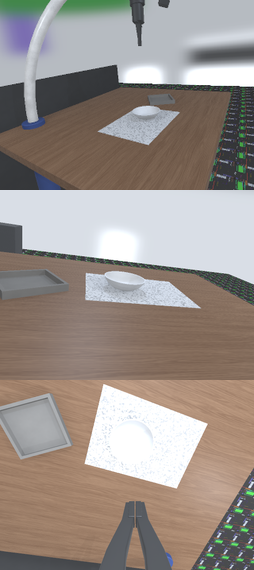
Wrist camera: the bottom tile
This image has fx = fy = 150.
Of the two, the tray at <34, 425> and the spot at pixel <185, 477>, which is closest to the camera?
the tray at <34, 425>
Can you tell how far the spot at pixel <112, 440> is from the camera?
39.1 cm
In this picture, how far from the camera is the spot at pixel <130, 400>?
37.4 cm
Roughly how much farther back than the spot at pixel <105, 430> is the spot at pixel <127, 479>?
6.1 cm
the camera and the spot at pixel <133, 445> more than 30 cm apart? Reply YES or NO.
YES
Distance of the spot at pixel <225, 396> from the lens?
37.8 cm
